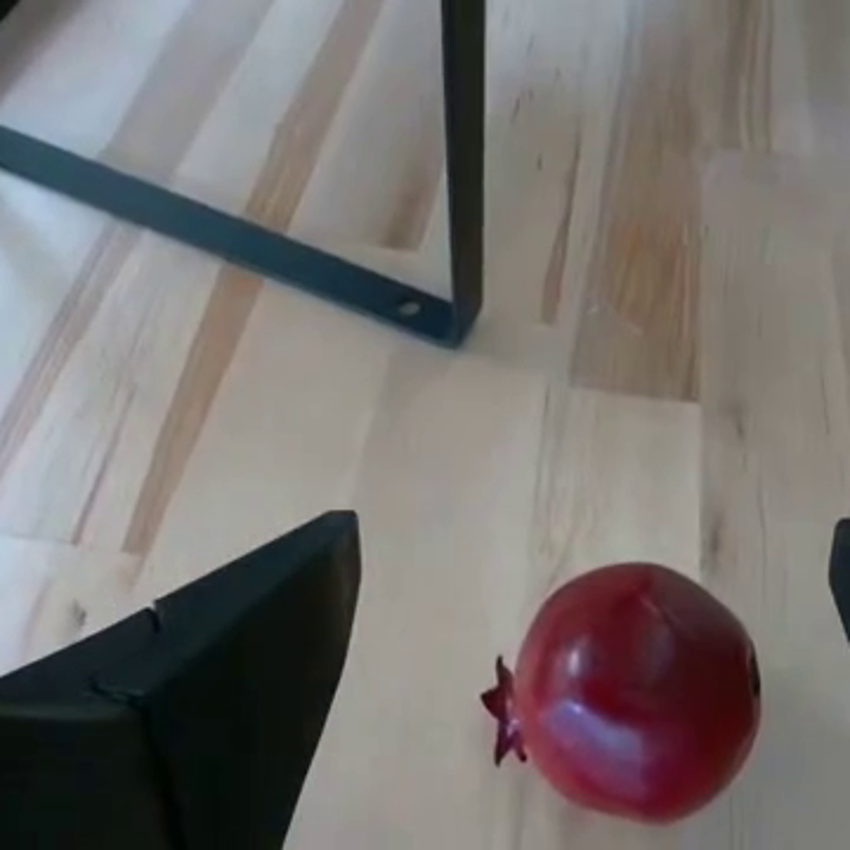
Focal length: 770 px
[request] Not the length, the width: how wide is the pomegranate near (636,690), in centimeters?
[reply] 4.6 centimeters.
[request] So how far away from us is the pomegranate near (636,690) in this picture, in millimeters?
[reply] 134 millimeters.
